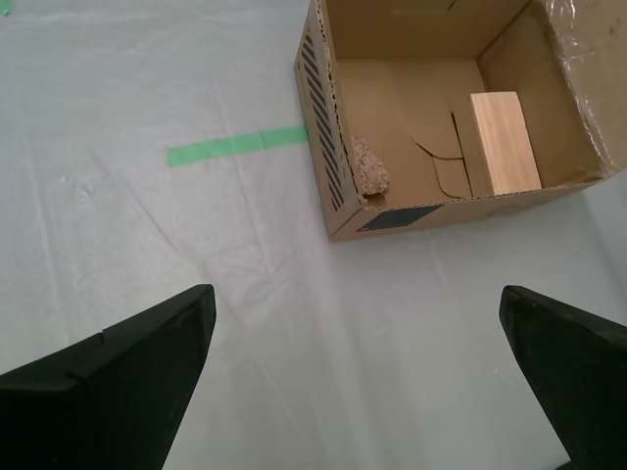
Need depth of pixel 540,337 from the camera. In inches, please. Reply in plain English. Relative to the camera, pixel 540,337 sits at a depth of 3.5 inches.
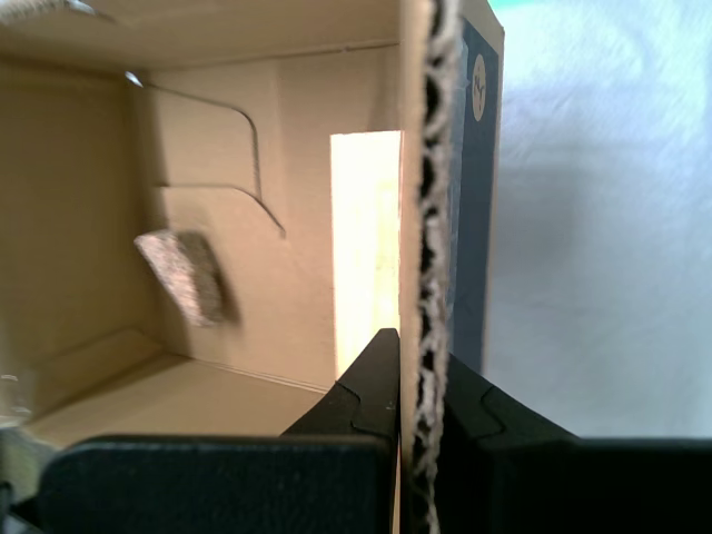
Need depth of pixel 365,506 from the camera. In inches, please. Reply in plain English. Relative to the camera, pixel 365,506 sits at a depth of 1.4 inches.
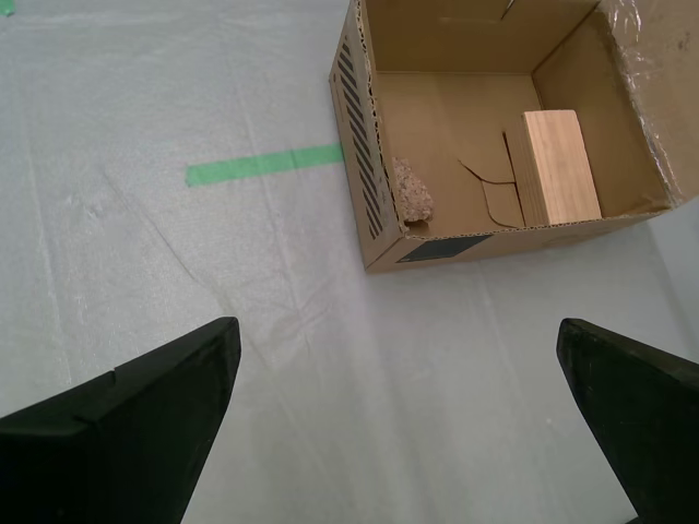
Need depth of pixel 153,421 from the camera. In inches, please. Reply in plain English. Relative to the camera, pixel 153,421 sits at a depth of 2.7 inches.
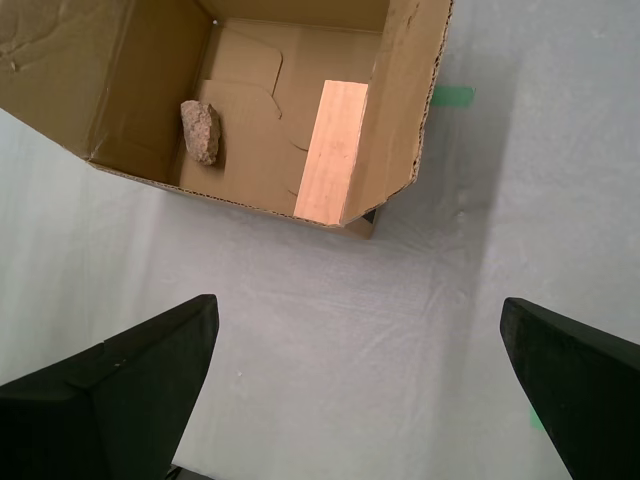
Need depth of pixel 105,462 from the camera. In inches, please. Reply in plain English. Relative to the camera, pixel 105,462 sits at a depth of 2.4 inches.
